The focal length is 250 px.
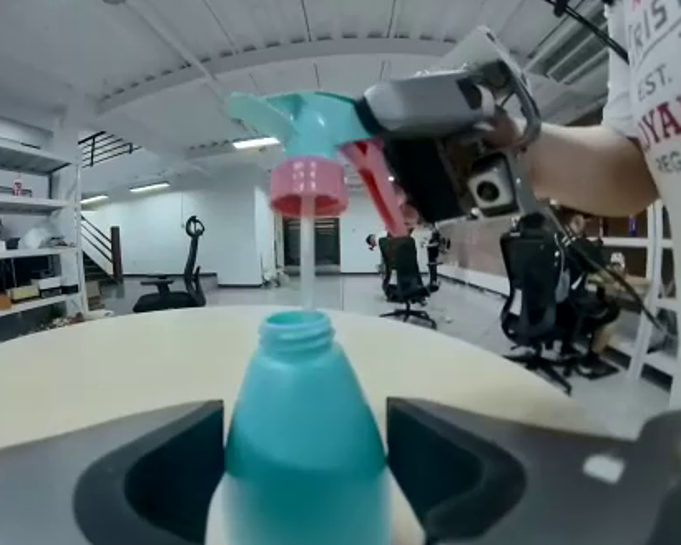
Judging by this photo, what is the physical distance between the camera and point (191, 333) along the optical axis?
47.0cm

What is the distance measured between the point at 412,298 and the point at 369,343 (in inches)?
92.68

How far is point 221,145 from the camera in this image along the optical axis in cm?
384.4

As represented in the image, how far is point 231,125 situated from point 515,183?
13.864ft

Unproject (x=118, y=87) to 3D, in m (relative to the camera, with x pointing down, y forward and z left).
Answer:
(-2.157, 1.777, 2.411)

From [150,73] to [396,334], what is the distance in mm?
3331

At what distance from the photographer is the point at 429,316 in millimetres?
2956

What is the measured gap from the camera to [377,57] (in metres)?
1.91

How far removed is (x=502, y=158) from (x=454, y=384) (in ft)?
0.87

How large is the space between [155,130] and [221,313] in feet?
13.47

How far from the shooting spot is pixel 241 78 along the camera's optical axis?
225.1 cm

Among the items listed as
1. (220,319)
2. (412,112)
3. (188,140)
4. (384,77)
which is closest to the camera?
(412,112)

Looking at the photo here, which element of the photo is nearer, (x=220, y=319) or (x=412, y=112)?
(x=412, y=112)

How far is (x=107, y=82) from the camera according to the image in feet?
5.32

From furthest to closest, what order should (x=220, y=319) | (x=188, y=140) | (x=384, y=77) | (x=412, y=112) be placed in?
(x=188, y=140)
(x=384, y=77)
(x=220, y=319)
(x=412, y=112)

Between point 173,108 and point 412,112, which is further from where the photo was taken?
point 173,108

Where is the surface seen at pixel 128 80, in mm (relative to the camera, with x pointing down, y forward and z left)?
(-2159, 1748, 2223)

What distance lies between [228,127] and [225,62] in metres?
1.63

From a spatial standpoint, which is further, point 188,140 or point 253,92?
point 188,140

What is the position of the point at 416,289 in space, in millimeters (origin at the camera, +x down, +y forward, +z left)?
(183, 2654, -807)

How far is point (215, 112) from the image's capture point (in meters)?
2.83

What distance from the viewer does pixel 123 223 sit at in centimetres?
452.0

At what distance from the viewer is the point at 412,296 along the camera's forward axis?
2.66 meters
